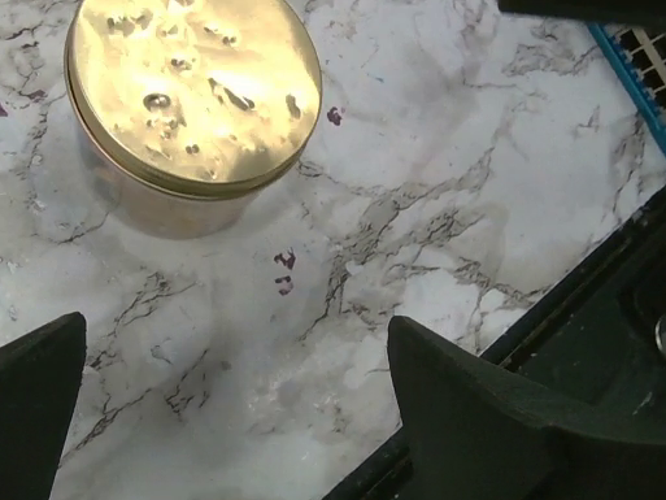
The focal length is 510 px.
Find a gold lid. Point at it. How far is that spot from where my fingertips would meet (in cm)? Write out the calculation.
Where the fingertips would meet: pixel (235, 328), depth ≈ 14.9 cm
Gold lid: pixel (195, 69), depth ≈ 16.1 cm
Forward = object depth − fingertip depth = 16.1 − 14.9 = 1.2 cm
Right of the fingertips ≈ -1.3 cm
Down from the fingertips ≈ -8.0 cm
Total distance = √(forward² + right² + down²) = √(1.2² + (-1.3)² + (-8.0)²) = 8.2 cm
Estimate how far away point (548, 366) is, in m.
0.27
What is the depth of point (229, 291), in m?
0.22
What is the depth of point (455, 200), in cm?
26.8
